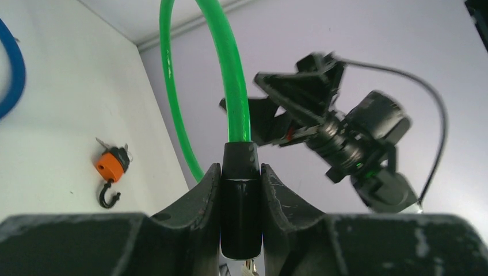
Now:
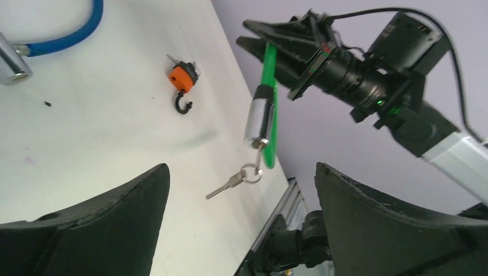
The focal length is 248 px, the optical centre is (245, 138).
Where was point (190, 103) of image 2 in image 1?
[118, 194]
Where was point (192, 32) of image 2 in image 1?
[127, 112]
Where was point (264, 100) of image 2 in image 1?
moved
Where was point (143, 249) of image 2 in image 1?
on the gripper
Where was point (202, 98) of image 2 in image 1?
[131, 186]
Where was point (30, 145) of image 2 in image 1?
out of view
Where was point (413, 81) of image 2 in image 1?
moved
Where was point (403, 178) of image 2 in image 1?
hidden
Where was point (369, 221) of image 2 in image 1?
on the gripper
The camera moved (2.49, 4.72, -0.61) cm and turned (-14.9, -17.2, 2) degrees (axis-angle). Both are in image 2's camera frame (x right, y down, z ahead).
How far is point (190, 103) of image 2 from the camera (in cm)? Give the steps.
In image 1: (118, 194)
Lens distortion: small
Corrected for the turn = (118, 194) rotated by (14.9, 17.2, -2) degrees = (204, 129)
Disparity in y = 129 - 103 = 26 px
Pixels from centre = 129 - 138 = -9 px
Depth = (focal length × move down - pixels from centre × move ahead) / disparity = (248 × 4.72 - (-9) × (-0.61)) / 26 = (1170.56 - 5.49) / 26 = 1165.07 / 26 = 44.8 cm
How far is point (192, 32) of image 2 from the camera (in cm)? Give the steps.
In image 1: (127, 112)
Lens distortion: small
Corrected for the turn = (127, 112) rotated by (14.9, 17.2, -2) degrees = (203, 52)
Disparity in y = 52 - 32 = 20 px
Pixels from centre = 52 - 138 = -86 px
Depth = (focal length × move down - pixels from centre × move ahead) / disparity = (248 × 4.72 - (-86) × (-0.61)) / 20 = (1170.56 - 52.46) / 20 = 1118.1 / 20 = 55.9 cm
